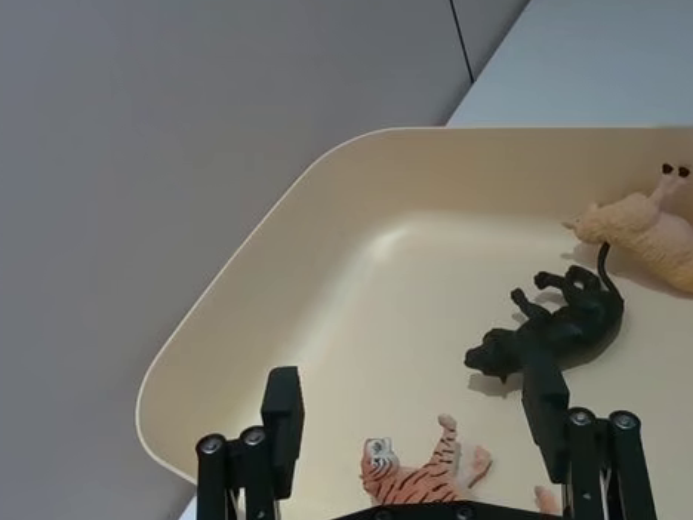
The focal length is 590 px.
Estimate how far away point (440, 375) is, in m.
0.328
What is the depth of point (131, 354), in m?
0.284
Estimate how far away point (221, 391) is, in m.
0.318
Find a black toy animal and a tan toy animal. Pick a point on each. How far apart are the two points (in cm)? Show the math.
Black toy animal: at (578, 329), depth ≈ 29.1 cm
Tan toy animal: at (686, 257), depth ≈ 29.6 cm
Gap across the image ≈ 6.8 cm
Depth gap = 29.6 - 29.1 = 0.5 cm
Straight-line distance = sqrt(gap across the image^2 + depth gap^2) = sqrt(6.8^2 + 0.5^2) = 6.8 cm
